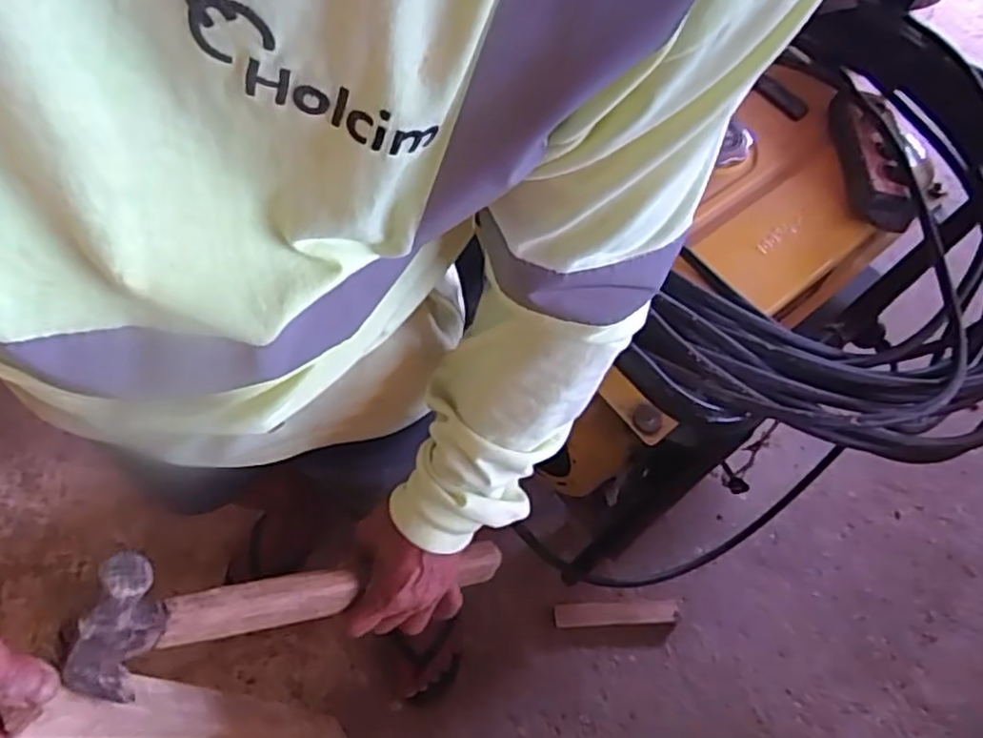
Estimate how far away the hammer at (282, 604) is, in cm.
51.1
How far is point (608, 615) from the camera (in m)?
1.129
